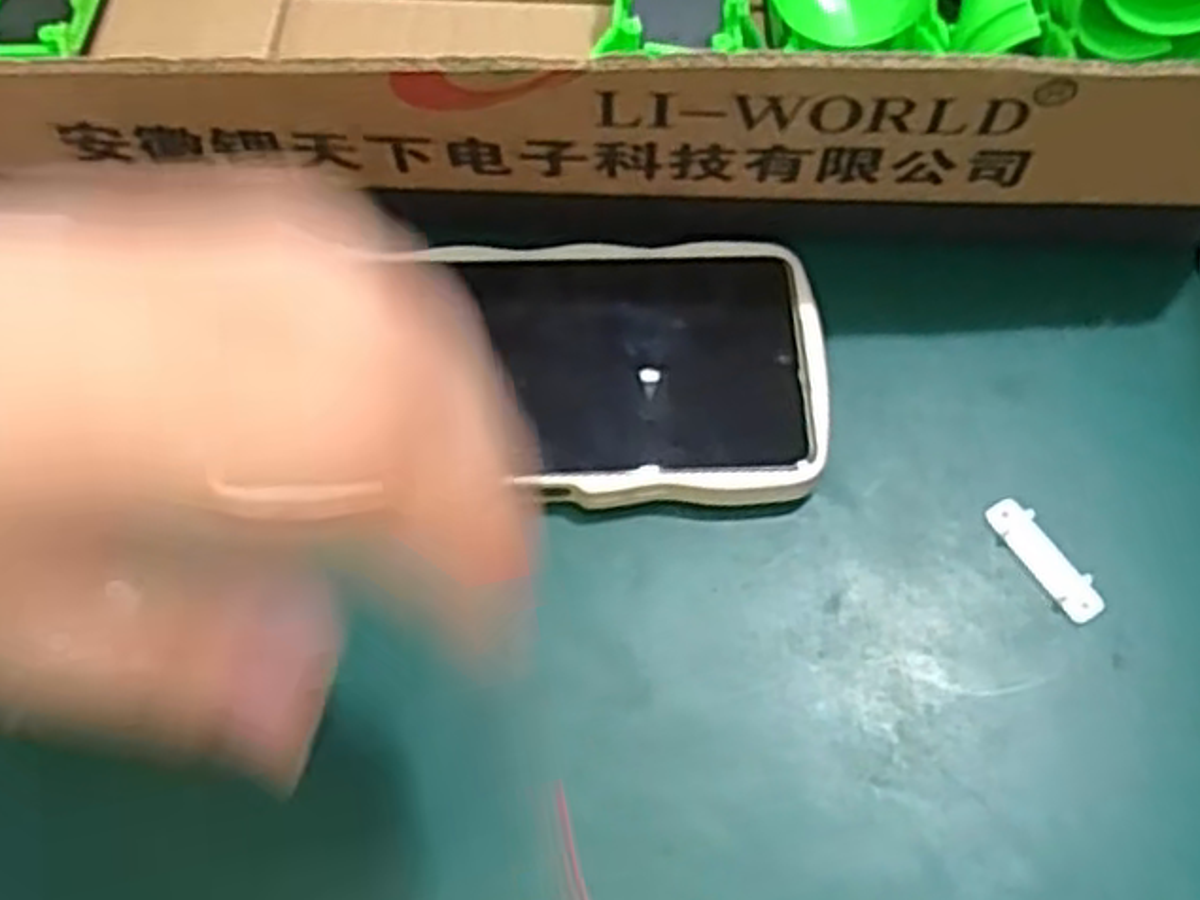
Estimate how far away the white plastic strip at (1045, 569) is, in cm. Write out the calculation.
Endpoints: (995, 503), (1097, 616)
Real size ≈ 4.1 cm
Size in pixels = sqrt((1097 - 995)^2 + (616 - 503)^2) = 152 px
Focal length ≈ 1220 px
Depth = focal length * real size / size in pixels = 1220 * 4.1 / 152 = 32.9 cm
